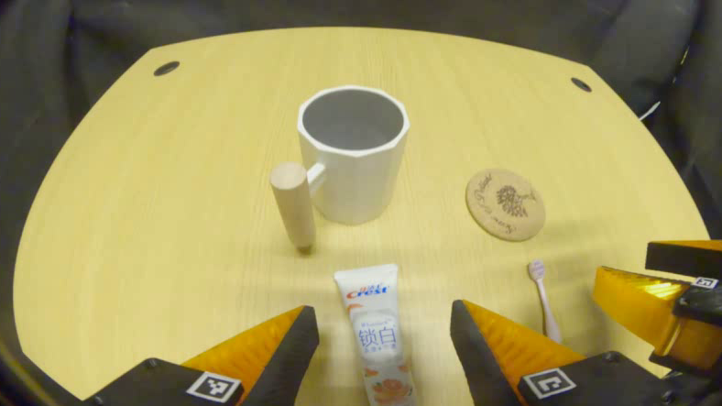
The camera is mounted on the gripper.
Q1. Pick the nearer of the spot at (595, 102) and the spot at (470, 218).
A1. Going with the spot at (470, 218).

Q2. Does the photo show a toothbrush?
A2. Yes

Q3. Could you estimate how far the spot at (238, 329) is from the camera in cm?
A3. Estimated at 21.2 cm.

